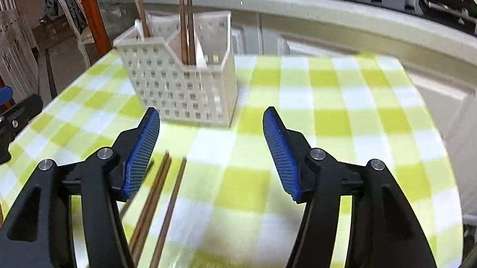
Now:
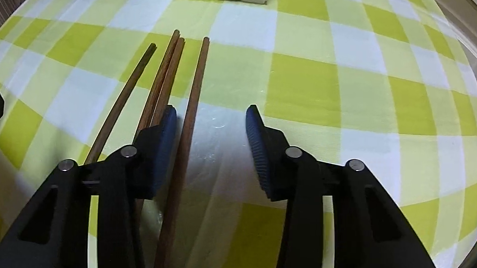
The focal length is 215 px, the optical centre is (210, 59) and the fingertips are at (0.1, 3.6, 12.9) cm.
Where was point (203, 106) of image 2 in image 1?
[179, 205]
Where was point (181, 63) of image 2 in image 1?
[167, 176]
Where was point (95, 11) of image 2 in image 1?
[114, 129]
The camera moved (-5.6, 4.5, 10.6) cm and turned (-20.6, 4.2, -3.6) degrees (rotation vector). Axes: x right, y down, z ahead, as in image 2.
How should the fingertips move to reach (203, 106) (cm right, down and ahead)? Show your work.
Same point in image 1: (179, 205)
Lens distortion: too large to triangulate
Depth by eye ≈ 14.3 cm
Right of the camera = (x − centre x) × depth / focal length = (203 − 210) × 14.3 / 215 = -0.5 cm
Down from the camera = (y − centre y) × depth / focal length = (106 − 59) × 14.3 / 215 = 3.1 cm
From the fingertips = (right, down, depth) − fingertips = (-0.5, 3.1, 14.3) − (0.1, 3.6, 12.9) = (-0.6, -0.5, 1.4) cm
Would the fingertips close on that exact spot? maybe
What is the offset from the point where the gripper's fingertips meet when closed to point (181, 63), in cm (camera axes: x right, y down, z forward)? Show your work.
Same point in image 1: (167, 176)
Lens distortion: too large to triangulate
Depth by eye ≈ 16.9 cm
Right of the camera = (x − centre x) × depth / focal length = (181 − 210) × 16.9 / 215 = -2.3 cm
Down from the camera = (y − centre y) × depth / focal length = (63 − 59) × 16.9 / 215 = 0.3 cm
From the fingertips = (right, down, depth) − fingertips = (-2.3, 0.3, 16.9) − (0.1, 3.6, 12.9) = (-2.4, -3.3, 4.0) cm
Would the fingertips close on that exact spot? no
